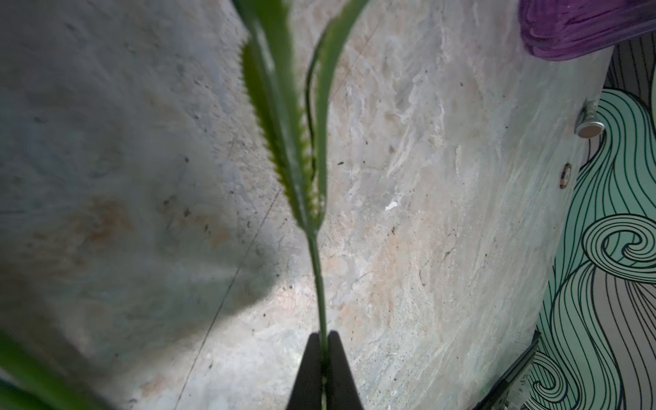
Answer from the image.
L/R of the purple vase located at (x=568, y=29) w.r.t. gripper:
right
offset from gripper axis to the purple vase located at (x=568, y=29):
right by 19.4 cm, up by 12.5 cm
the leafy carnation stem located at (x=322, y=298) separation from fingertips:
2.7 cm
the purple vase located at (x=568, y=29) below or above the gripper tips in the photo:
above
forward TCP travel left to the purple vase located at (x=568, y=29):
16.1 cm
